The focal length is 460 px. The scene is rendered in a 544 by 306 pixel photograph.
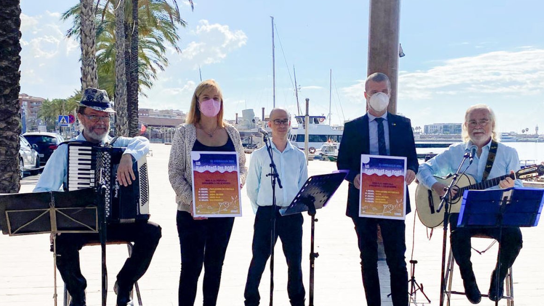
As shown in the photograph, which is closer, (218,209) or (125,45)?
(218,209)

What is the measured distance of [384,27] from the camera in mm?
6150

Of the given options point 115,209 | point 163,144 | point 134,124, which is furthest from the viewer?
point 163,144

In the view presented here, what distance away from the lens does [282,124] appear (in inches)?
157

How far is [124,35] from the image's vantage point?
63.3 ft

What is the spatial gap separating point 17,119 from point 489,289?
7.43m

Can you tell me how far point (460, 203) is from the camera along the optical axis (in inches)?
169

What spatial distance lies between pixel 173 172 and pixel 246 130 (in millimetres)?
67879

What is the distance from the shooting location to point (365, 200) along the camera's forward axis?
12.6 ft

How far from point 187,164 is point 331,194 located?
125 centimetres

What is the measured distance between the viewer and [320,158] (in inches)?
1815

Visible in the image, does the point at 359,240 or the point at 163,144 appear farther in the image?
the point at 163,144

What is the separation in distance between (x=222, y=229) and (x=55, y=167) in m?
1.49

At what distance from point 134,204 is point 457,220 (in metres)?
2.84

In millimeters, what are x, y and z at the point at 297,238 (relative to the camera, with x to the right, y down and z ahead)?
(223, 747, 4007)

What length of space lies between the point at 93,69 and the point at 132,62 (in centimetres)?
778

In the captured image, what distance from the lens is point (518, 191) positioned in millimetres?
3543

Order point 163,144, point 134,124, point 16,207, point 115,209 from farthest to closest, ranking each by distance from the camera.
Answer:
point 163,144 > point 134,124 > point 115,209 > point 16,207

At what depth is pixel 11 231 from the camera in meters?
3.27

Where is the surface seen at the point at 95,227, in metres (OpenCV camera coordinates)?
(-1.32, 0.56, 3.44)

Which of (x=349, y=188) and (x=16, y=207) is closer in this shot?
(x=16, y=207)

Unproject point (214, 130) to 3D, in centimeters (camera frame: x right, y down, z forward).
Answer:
(-50, -20, 399)

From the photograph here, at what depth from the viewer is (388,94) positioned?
4.01 m
